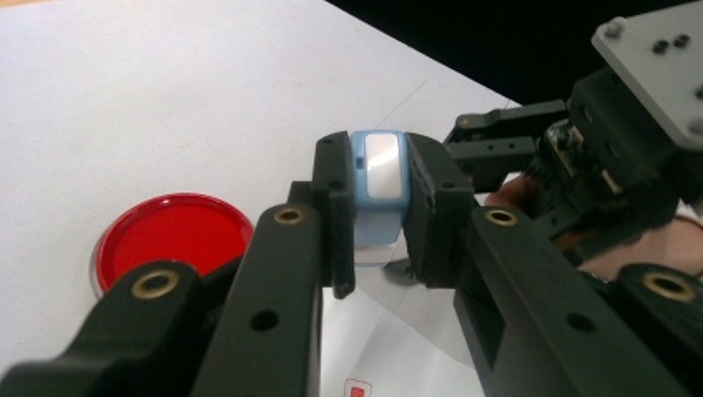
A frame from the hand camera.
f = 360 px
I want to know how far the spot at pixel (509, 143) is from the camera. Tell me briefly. Close to 7.1 in.
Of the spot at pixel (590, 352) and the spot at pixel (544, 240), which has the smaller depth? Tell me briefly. Closer: the spot at pixel (590, 352)
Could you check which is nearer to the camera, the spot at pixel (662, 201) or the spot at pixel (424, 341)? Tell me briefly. The closer one is the spot at pixel (662, 201).
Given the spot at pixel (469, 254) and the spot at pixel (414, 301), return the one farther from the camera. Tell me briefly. The spot at pixel (414, 301) lies farther out.
